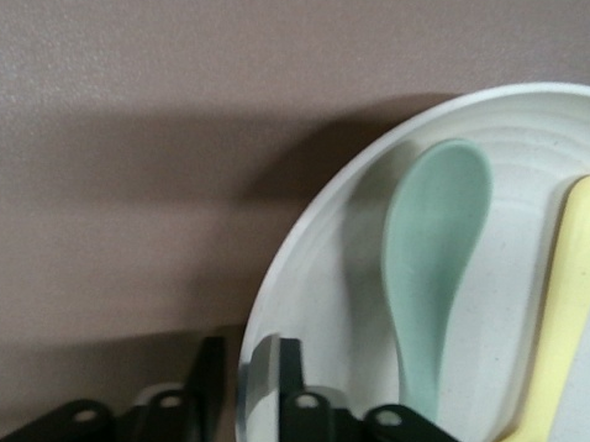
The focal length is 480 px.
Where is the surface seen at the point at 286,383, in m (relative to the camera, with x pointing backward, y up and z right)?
(-0.132, -0.044, -0.002)

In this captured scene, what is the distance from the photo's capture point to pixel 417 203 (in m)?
0.15

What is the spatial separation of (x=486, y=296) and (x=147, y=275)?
0.13 meters

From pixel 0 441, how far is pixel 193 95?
103mm

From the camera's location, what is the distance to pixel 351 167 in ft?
0.46

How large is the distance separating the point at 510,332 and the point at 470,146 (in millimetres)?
86

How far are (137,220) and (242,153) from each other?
4.0 cm

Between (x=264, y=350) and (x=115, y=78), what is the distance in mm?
97

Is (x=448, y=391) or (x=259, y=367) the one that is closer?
(x=259, y=367)

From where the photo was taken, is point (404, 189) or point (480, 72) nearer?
point (404, 189)

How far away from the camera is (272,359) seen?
0.16 meters

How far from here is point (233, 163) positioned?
15.6 cm

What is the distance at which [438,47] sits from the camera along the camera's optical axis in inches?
6.53

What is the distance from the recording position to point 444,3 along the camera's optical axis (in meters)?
0.16

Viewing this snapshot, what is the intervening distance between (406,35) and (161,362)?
139 mm

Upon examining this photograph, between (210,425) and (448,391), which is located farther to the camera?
(448,391)

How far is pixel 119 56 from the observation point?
5.53 inches

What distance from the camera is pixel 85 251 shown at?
14.9cm

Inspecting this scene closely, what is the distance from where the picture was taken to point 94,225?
0.486 ft

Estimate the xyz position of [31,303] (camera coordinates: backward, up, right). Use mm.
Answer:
(-148, -26, -83)

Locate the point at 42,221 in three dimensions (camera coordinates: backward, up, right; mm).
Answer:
(-144, 0, -78)
